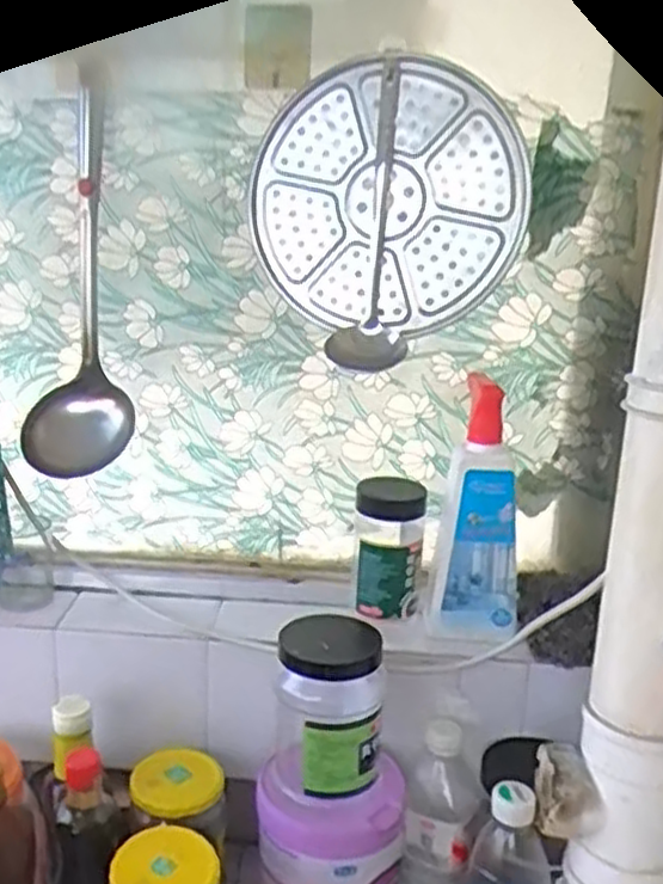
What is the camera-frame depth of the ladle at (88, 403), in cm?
76.0
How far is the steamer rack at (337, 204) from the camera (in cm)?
75.6
